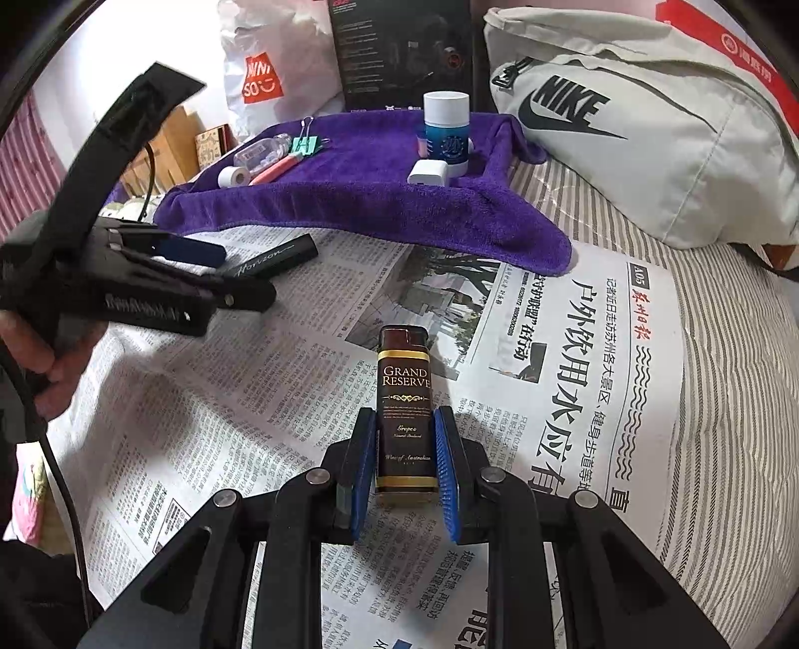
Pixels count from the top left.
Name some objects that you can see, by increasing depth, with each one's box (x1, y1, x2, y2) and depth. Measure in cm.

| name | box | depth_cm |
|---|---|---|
| newspaper | [50, 226, 683, 649] | 12.5 |
| purple towel | [155, 110, 571, 275] | 17.6 |
| blue bottle | [423, 91, 469, 178] | 18.5 |
| white tape roll | [218, 166, 251, 188] | 26.0 |
| clear plastic bottle | [234, 133, 293, 177] | 28.1 |
| green binder clip | [291, 116, 321, 157] | 30.0 |

